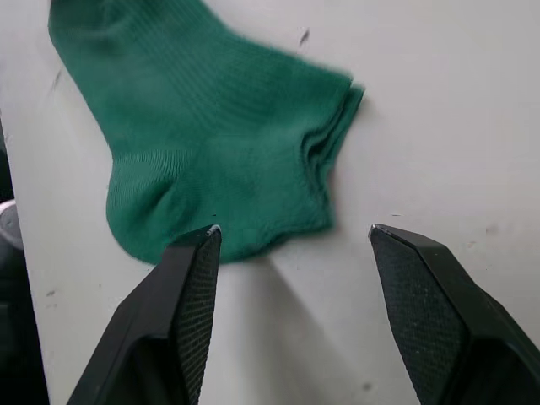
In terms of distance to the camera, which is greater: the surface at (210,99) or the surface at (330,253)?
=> I'd go with the surface at (210,99).
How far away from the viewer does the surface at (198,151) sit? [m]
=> It's about 0.133 m away.
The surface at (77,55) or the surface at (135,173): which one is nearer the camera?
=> The surface at (135,173), by the look of it.
